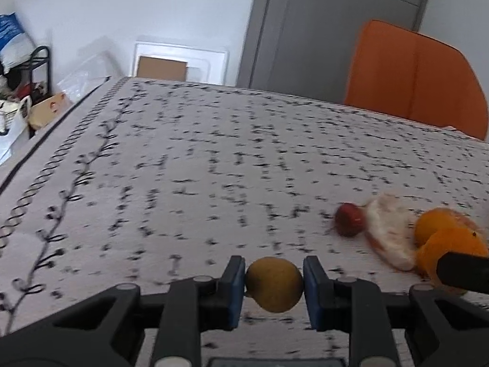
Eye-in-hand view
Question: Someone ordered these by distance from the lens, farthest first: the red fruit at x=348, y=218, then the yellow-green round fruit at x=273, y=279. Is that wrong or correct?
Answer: Correct

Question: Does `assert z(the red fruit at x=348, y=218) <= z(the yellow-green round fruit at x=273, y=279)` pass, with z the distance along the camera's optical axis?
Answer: No

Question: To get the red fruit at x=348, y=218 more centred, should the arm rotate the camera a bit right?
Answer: Yes

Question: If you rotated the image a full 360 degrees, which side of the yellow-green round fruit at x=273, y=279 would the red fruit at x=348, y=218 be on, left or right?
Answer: Right

